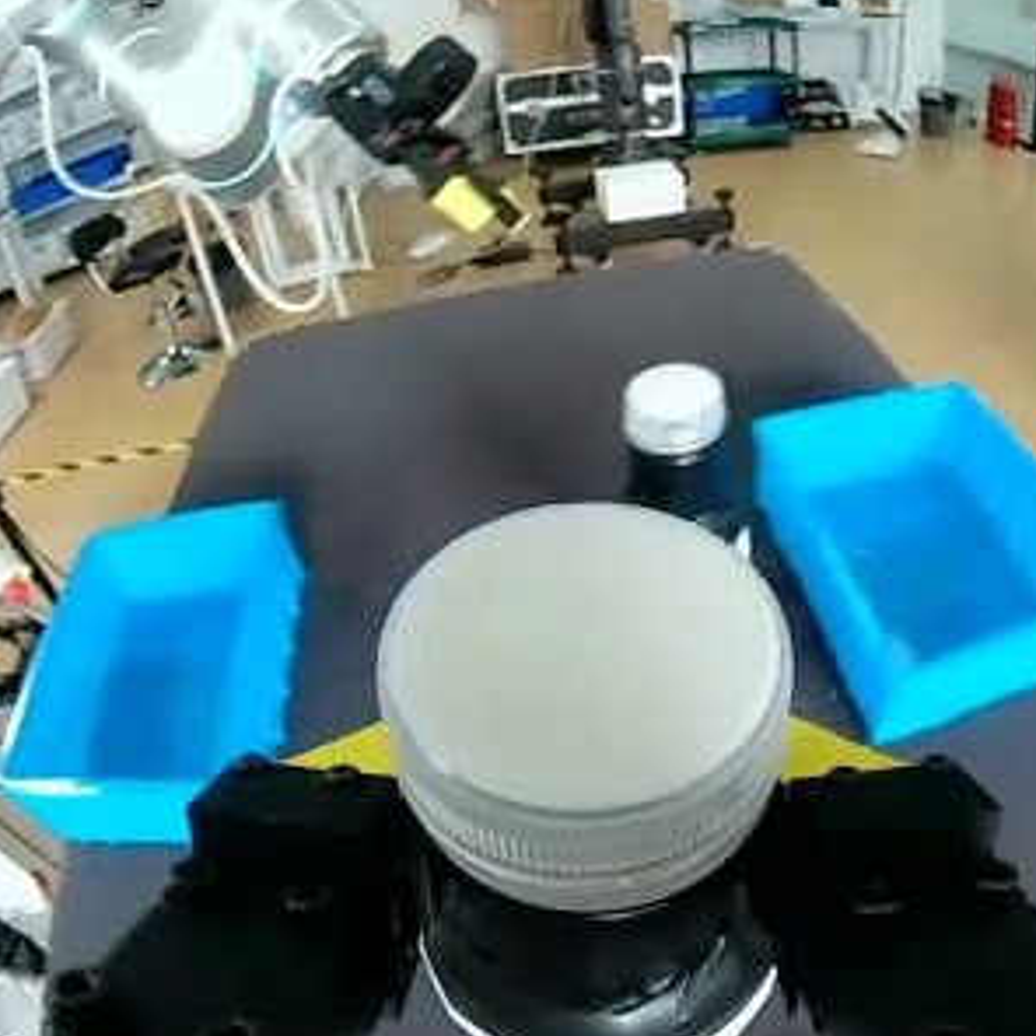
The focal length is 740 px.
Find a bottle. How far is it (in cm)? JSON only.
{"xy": [673, 404], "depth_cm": 30.0}
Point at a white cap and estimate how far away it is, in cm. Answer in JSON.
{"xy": [586, 659], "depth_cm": 7.3}
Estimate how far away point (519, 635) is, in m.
0.076
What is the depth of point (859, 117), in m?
4.194
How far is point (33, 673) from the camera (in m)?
0.331
